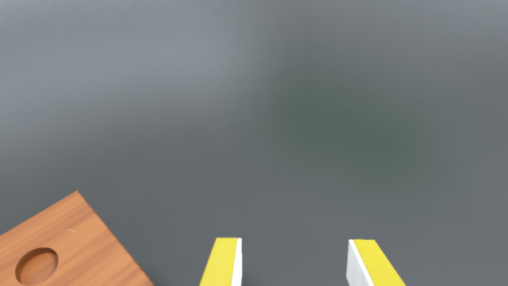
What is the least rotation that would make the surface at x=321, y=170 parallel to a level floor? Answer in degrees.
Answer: 0
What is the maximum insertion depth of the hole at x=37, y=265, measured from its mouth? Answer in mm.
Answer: 5
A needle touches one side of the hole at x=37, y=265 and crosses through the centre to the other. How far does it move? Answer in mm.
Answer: 14
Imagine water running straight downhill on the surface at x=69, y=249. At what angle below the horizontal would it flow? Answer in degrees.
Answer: 0
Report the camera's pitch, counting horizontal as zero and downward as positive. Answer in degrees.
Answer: 48
